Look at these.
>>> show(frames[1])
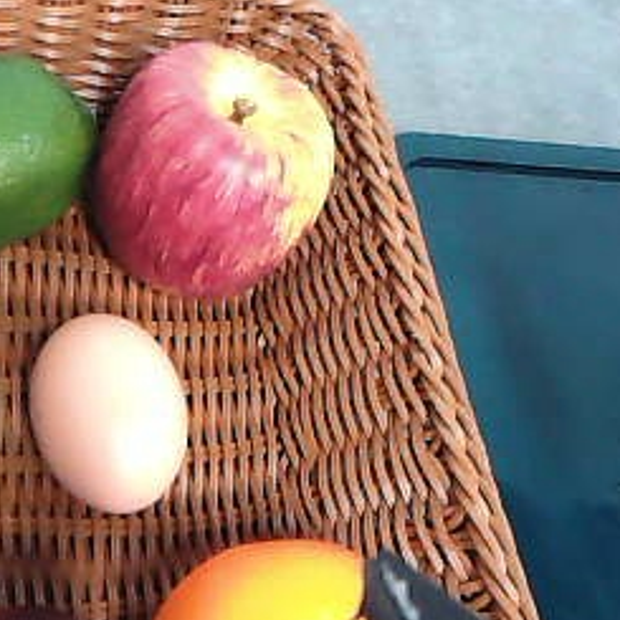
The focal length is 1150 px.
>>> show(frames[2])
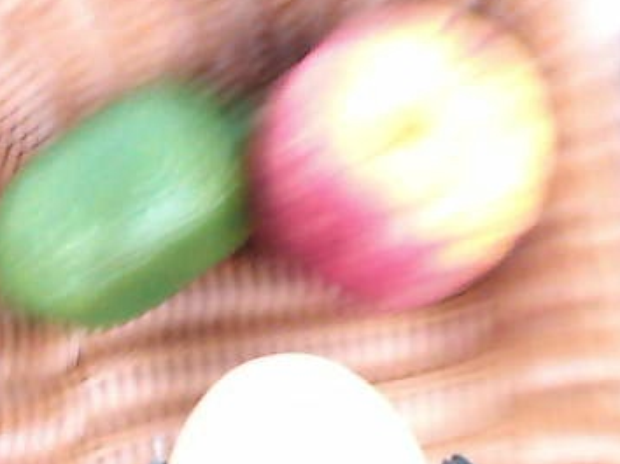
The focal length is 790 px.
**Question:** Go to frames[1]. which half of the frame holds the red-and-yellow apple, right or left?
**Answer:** left

